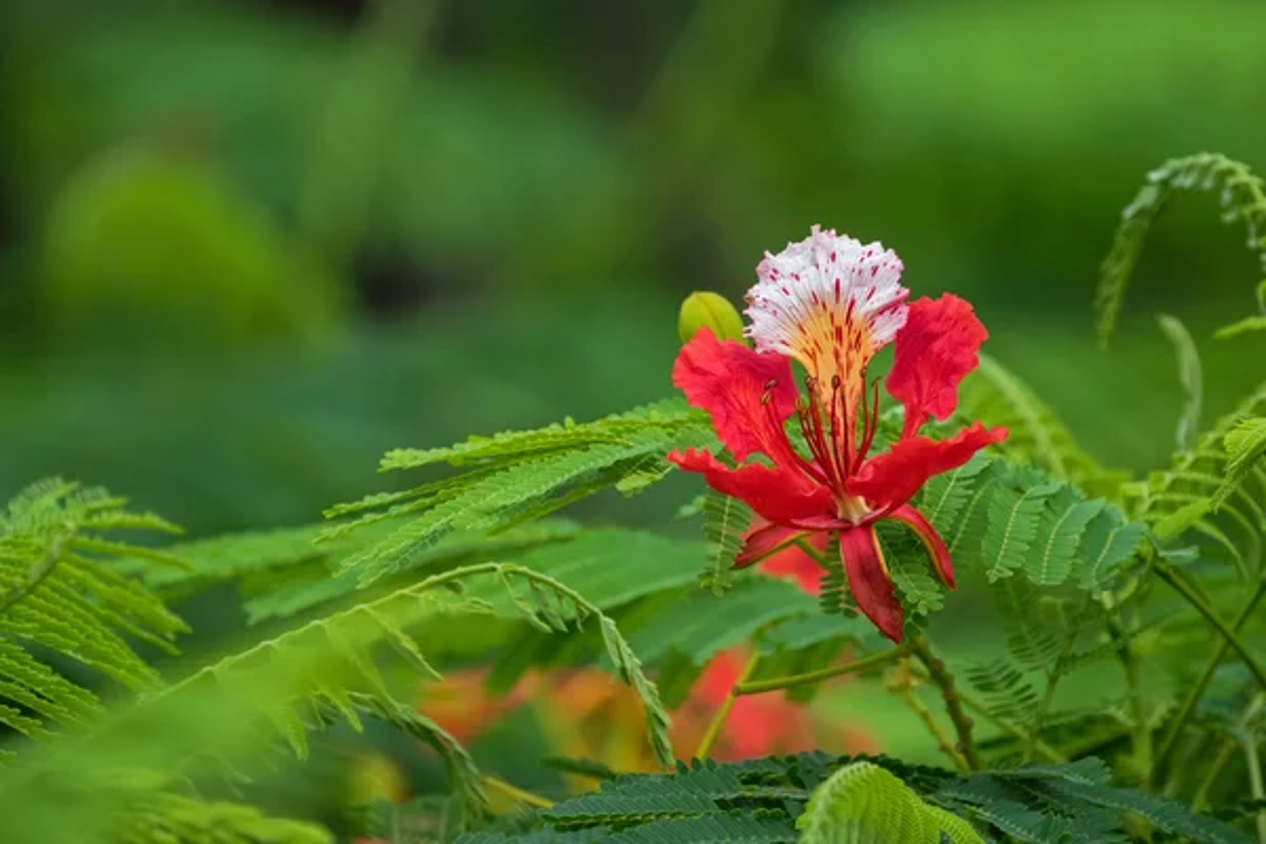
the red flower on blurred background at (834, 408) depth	0.778 m
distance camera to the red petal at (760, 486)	0.743 m
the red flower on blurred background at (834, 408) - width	0.089 m
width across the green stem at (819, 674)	0.003 m
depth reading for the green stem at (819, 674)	0.767 m
